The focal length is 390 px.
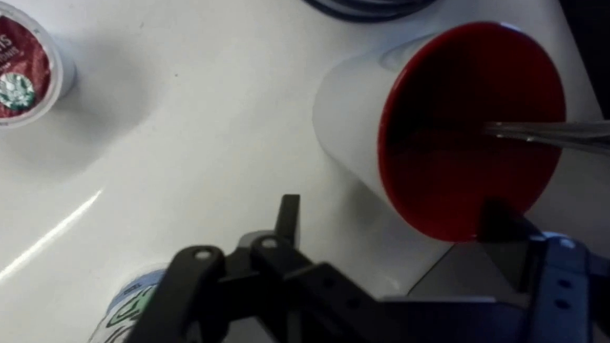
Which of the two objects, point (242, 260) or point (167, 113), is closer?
point (242, 260)

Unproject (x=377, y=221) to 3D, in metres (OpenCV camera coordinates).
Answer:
(0.053, 0.036, 0.279)

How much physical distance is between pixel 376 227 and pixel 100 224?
17.9 cm

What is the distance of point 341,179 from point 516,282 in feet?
0.473

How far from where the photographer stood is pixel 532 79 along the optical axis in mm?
160

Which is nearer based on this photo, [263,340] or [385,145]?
[385,145]

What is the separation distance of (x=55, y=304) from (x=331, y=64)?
0.715 feet

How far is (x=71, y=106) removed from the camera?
8.18 inches

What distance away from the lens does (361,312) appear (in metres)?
0.082

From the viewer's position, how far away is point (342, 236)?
273 millimetres

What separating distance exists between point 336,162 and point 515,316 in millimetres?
177

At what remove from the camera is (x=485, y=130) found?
18.2 cm

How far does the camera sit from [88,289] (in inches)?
9.18

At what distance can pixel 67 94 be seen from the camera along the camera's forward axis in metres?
0.206

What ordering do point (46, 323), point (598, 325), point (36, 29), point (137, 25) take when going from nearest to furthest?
point (598, 325)
point (36, 29)
point (137, 25)
point (46, 323)

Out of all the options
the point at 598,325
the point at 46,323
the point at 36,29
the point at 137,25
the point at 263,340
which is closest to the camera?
the point at 598,325

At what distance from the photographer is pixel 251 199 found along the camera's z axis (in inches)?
9.76

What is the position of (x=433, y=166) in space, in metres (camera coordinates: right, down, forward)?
(0.072, -0.003, 0.214)

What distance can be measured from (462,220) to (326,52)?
0.130m

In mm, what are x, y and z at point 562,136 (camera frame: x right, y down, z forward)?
(102, -14, 149)

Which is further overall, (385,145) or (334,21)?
(334,21)

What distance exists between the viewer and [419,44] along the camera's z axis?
145 mm

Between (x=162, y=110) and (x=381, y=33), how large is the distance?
0.465 ft
